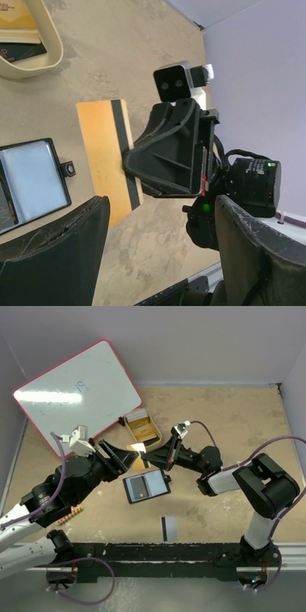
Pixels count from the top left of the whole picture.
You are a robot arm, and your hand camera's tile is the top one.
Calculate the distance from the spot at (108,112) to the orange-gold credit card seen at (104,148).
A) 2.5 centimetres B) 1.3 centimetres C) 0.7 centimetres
A)
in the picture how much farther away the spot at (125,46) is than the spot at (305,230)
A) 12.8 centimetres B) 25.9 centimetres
B)
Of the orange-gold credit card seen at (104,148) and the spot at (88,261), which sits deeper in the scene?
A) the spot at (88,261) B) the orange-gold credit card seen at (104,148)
B)
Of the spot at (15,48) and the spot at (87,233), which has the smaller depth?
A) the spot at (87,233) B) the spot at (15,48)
A)
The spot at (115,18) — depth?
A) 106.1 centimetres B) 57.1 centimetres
B)
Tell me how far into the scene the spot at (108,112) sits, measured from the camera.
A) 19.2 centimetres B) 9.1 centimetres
A)
